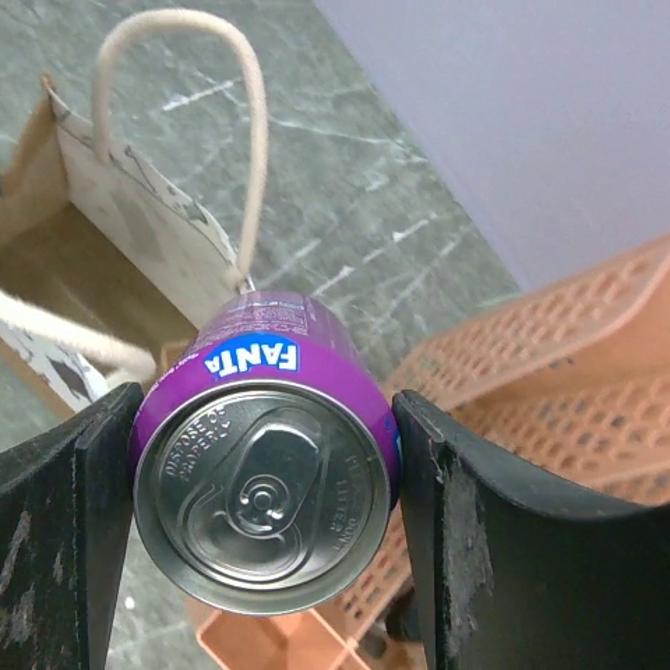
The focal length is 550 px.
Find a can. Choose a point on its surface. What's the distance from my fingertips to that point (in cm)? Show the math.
Where the fingertips would meet: pixel (282, 393), depth: about 14.9 cm
Can: pixel (265, 452), depth: about 11.2 cm
Forward = object depth - fingertip depth = 11.2 - 14.9 = -3.7 cm
Right of the fingertips: about -0.3 cm
Down from the fingertips: about 0.8 cm
Distance = sqrt(forward^2 + right^2 + down^2) = sqrt((-3.7)^2 + (-0.3)^2 + 0.8^2) = 3.8 cm
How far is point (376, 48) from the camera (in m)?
0.572
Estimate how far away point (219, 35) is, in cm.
26.9
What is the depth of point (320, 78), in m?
0.578
